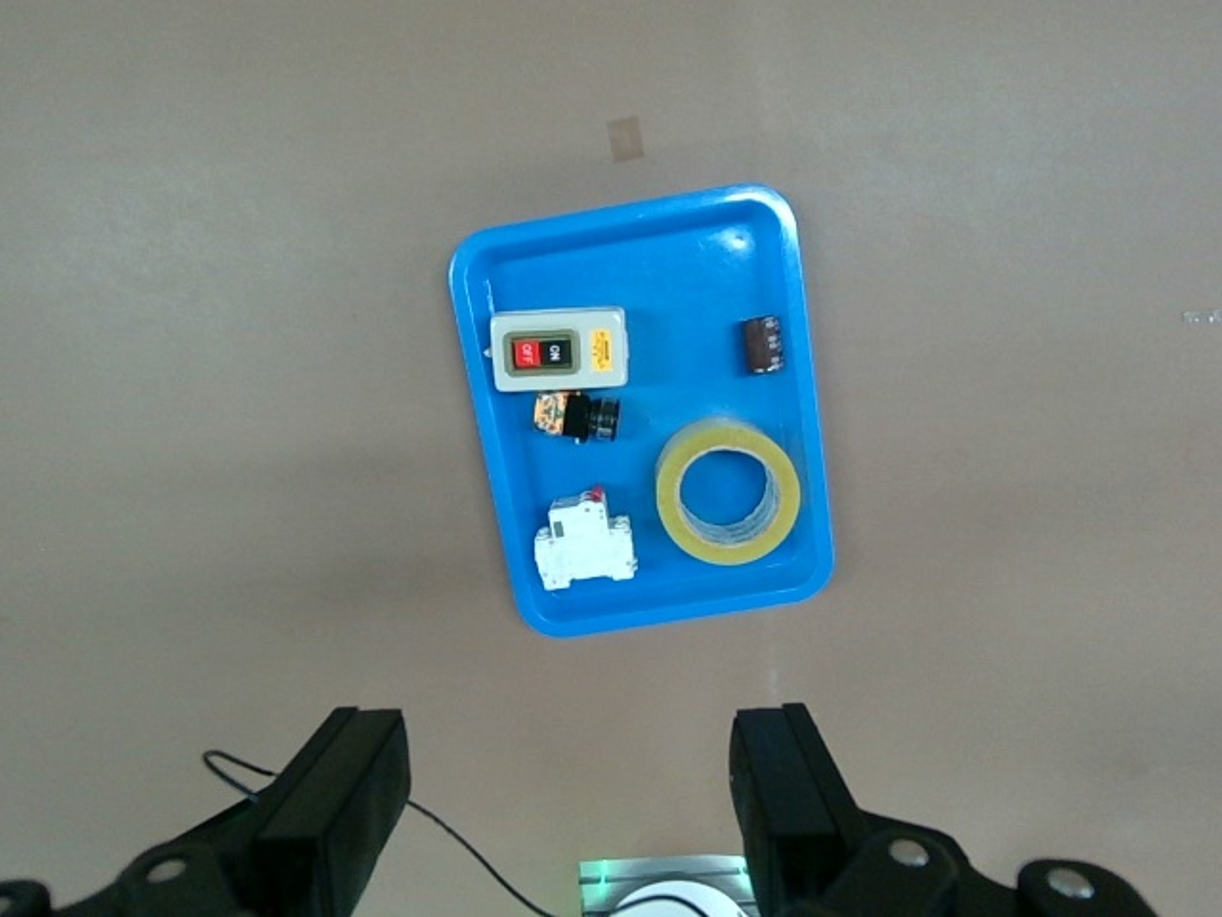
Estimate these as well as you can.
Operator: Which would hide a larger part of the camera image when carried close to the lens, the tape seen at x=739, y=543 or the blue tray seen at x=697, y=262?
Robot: the blue tray
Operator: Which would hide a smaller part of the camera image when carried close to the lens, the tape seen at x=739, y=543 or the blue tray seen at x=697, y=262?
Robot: the tape
